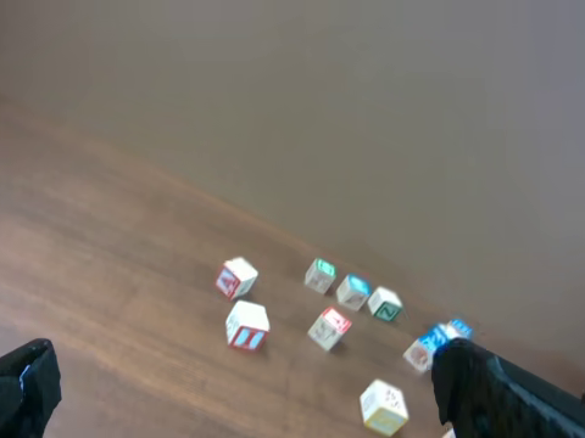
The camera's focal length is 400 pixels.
(1) Which direction, left or right, would the red-numbered cube near 245,323 need to go to end up on the other side of the green-faced cube near 383,303 as seen by the camera?
Solution: Right.
(2) Is it false or true that the green-faced cube near 383,303 lies on the side of the red-numbered cube near 245,323 opposite the left?
Solution: True.
(3) Would the red-numbered cube near 245,323 need a longer hook than the green-faced cube near 383,303 to pull it in to the camera?
Solution: No.
(4) Suppose you list the objects from nearest to farthest relative to the camera. Is the red-numbered cube near 245,323 listed later than the green-faced cube near 383,303?
Solution: No.
